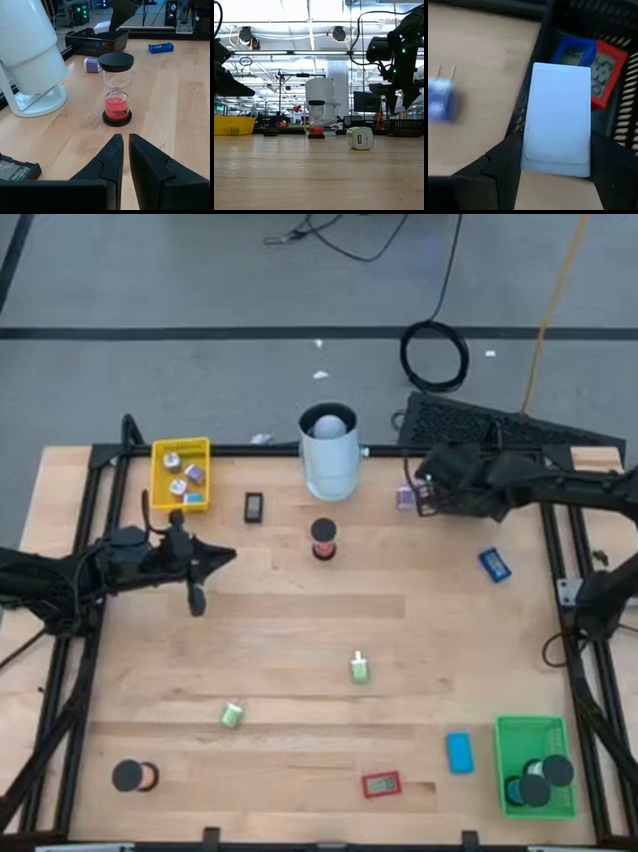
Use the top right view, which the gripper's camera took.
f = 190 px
**How long is the flat white block located at (560, 119) from one end to the other?
1) 85 millimeters 2) 123 millimeters 3) 58 millimeters**
3)

**How much jaw opening does the flat white block located at (560, 119) require?
1) 23 millimeters 2) 33 millimeters**
2)

**Camera distance of the flat white block located at (560, 119)?
1) 98 millimeters 2) 196 millimeters 3) 393 millimeters**
1)

